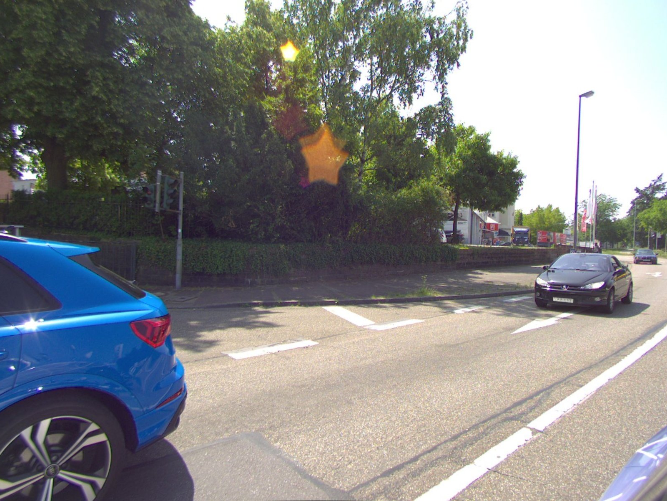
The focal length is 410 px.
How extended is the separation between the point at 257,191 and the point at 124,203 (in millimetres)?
4655

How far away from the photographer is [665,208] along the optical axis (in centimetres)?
6091

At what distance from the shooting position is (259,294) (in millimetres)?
11431

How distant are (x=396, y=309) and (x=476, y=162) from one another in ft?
60.2

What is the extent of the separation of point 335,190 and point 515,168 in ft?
51.4

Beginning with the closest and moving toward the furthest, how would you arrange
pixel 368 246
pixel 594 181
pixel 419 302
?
pixel 419 302 → pixel 368 246 → pixel 594 181

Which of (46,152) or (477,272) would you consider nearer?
(46,152)

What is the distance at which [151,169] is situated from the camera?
13045 millimetres

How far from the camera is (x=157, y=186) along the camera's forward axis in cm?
1299

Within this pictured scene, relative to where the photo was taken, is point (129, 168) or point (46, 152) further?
point (46, 152)

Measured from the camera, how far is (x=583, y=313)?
9.55m

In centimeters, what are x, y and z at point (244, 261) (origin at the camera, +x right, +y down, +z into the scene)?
(-286, 35, 1326)

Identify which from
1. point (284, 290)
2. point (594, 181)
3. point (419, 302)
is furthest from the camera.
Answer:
point (594, 181)

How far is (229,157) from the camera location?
12.8m

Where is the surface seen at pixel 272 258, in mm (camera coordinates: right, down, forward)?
(-1995, 237, 13471)

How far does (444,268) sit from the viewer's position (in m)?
21.0

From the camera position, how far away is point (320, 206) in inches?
582

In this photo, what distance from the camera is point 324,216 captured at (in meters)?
16.8

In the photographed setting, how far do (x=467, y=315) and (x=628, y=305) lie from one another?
5.17m

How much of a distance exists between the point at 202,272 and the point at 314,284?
362 cm

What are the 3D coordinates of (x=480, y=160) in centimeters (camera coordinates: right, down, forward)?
(923, -545, 2625)

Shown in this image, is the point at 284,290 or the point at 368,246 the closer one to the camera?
the point at 284,290

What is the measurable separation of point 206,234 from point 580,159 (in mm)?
22144
